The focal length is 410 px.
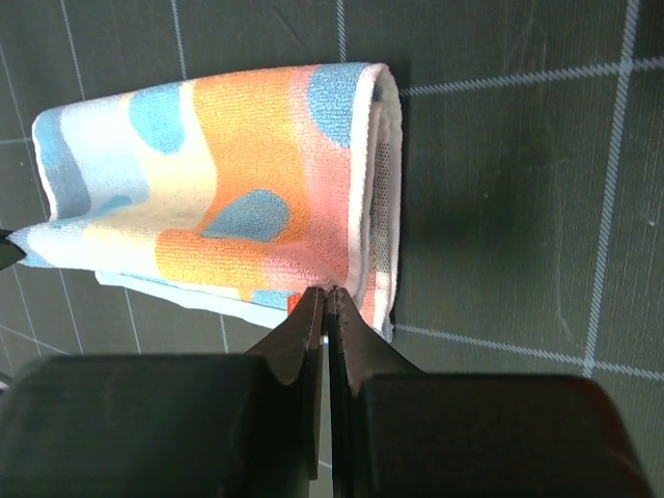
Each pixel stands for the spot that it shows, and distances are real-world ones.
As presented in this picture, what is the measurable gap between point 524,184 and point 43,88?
35.2 cm

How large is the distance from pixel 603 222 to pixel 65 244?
0.949ft

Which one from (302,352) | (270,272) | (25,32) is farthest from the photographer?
(25,32)

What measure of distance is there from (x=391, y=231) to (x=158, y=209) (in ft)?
0.48

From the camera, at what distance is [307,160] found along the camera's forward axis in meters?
0.19

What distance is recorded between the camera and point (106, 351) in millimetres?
374

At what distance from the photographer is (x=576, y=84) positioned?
138mm

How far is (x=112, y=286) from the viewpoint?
337 millimetres

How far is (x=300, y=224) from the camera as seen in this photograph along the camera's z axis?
0.639 ft

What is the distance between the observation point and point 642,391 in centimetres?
15.3

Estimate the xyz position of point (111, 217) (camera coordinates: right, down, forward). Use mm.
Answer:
(-139, -20, 252)

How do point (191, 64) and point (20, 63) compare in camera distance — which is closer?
point (191, 64)

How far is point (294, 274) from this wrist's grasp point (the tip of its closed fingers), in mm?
21

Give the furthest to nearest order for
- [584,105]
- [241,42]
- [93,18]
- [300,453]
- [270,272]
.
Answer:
1. [93,18]
2. [241,42]
3. [270,272]
4. [584,105]
5. [300,453]

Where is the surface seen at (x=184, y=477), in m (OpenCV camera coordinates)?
(-0.011, 0.016, 0.029)

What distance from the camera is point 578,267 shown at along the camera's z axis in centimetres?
15.3

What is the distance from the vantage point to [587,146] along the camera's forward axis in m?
0.14

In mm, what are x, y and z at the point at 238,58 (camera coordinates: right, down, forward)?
(-49, -98, 209)

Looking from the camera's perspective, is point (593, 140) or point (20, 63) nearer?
point (593, 140)

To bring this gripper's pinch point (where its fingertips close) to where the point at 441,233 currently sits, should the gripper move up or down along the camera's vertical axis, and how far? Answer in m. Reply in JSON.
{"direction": "up", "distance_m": 0.024}

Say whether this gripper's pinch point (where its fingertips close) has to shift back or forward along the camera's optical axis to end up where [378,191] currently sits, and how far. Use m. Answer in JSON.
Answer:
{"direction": "forward", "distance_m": 0.029}

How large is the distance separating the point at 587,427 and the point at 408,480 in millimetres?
15

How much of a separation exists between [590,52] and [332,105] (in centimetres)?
9.2

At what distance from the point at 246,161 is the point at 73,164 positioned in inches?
6.13

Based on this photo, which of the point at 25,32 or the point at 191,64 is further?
the point at 25,32

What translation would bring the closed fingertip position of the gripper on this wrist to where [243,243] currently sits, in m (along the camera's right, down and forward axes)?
(-0.040, -0.020, 0.042)

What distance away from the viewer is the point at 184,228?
0.22 meters
